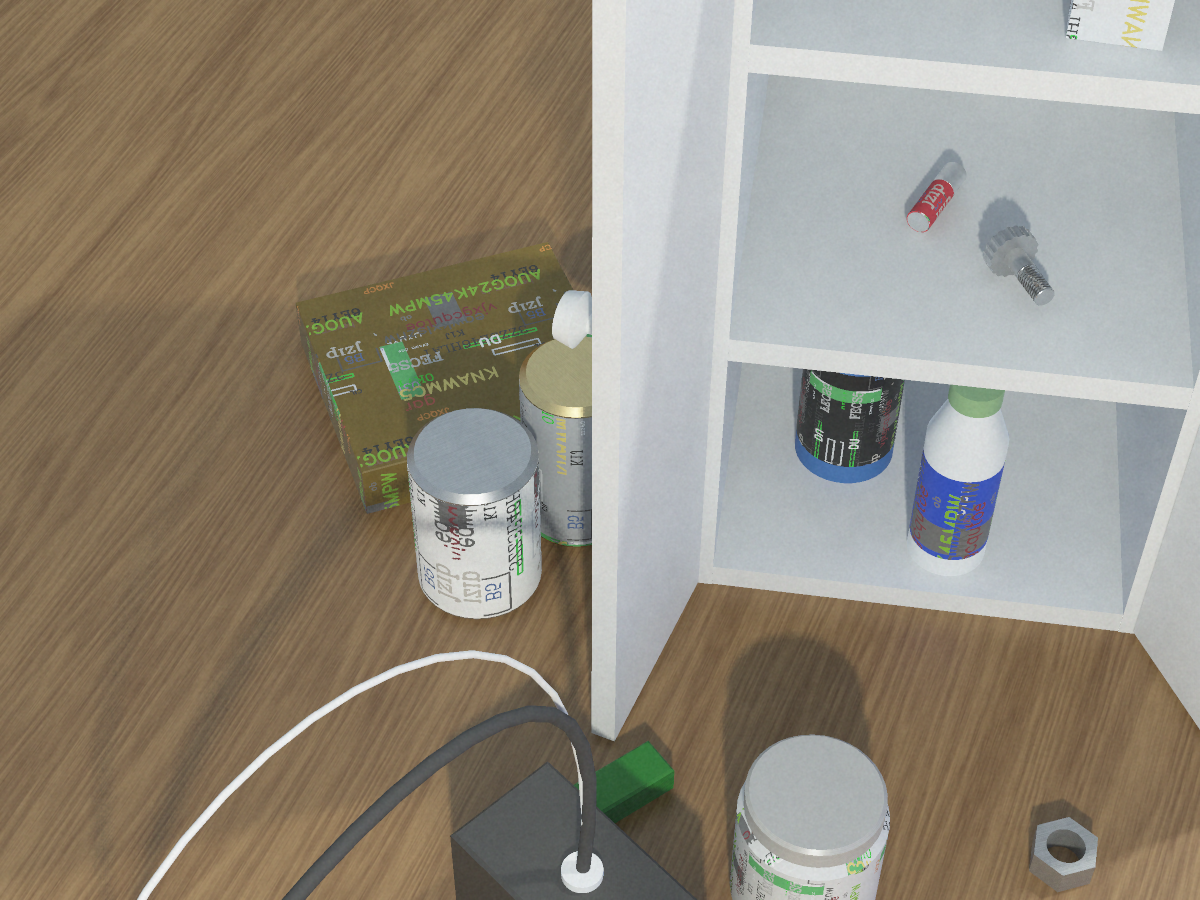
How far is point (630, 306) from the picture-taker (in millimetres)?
903

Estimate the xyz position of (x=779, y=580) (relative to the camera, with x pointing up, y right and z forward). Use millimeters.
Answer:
(-77, 107, 1204)

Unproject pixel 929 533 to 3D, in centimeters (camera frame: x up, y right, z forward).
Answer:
(-4.9, 19.2, 118.0)

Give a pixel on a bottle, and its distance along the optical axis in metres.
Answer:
(958, 481), 1.139 metres

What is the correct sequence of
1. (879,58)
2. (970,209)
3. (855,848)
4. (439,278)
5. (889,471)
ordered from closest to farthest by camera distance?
(879,58) < (855,848) < (970,209) < (889,471) < (439,278)

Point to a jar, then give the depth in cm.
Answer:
(810, 823), 99.1 cm

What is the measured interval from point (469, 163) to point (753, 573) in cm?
43.8

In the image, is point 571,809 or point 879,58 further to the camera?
point 571,809

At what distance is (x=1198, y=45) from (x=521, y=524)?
17.63 inches

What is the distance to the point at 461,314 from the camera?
131.7 centimetres

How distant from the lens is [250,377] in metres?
1.33

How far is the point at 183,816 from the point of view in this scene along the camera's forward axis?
1104mm

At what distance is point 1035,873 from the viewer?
1079mm

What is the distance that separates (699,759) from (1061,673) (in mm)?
219

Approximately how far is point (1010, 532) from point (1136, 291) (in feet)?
0.63

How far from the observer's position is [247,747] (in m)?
1.13

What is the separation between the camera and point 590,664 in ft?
3.85

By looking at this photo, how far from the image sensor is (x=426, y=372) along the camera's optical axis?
128.1 centimetres

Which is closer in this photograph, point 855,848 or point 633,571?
point 855,848
